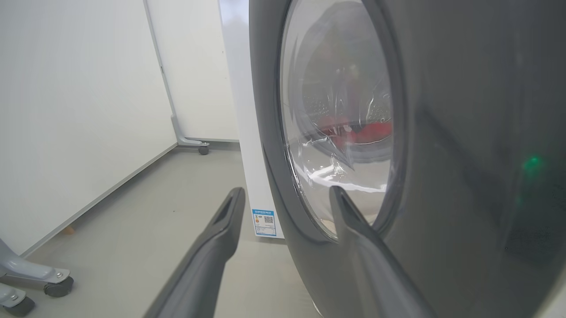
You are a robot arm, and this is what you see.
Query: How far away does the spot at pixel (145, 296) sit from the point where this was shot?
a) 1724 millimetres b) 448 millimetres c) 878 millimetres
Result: b
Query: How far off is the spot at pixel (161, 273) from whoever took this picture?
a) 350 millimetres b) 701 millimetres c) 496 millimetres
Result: c
